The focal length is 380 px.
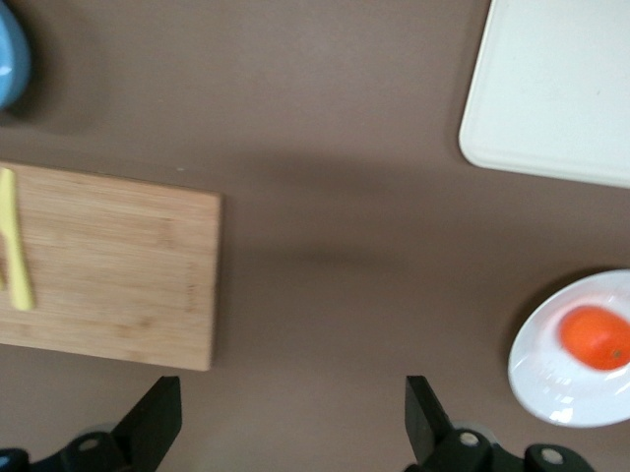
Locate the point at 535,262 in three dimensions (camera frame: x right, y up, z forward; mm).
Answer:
(261, -26, 454)

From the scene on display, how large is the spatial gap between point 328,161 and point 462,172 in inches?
5.82

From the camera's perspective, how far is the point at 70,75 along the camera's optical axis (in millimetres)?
387

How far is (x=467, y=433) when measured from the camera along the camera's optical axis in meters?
0.10

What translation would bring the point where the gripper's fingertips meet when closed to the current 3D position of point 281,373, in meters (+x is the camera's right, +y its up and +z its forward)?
(-0.040, -0.116, 0.347)

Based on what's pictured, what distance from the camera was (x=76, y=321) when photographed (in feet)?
1.55

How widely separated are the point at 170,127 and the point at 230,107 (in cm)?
6.9

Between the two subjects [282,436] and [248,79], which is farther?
[282,436]

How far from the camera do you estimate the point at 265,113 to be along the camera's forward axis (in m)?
0.40

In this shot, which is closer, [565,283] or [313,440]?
[565,283]

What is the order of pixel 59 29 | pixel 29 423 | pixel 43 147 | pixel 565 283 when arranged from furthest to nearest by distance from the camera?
pixel 29 423, pixel 565 283, pixel 43 147, pixel 59 29

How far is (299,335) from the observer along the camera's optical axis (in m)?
0.49

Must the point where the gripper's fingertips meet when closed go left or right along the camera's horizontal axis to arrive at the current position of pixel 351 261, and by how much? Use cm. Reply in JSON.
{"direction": "right", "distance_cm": 5.0}

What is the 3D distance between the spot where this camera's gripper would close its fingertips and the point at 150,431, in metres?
0.06

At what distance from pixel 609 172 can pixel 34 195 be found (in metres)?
0.63

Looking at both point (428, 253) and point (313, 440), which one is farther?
point (313, 440)

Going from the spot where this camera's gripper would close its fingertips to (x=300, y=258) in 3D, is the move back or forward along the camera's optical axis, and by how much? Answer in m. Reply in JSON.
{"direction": "forward", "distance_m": 0.290}

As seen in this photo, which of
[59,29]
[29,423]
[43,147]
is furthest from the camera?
[29,423]

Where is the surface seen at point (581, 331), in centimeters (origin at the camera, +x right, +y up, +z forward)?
(30.5, -10.6, 43.8)

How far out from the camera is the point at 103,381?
1.702ft

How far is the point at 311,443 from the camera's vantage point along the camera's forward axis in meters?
0.55

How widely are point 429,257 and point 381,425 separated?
0.26 meters

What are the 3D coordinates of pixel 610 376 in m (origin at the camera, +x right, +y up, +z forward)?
(0.386, -0.179, 0.499)

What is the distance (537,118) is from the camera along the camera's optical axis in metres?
0.40

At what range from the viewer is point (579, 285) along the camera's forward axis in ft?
1.42

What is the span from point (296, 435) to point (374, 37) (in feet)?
1.71

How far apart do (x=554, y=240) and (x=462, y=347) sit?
0.17m
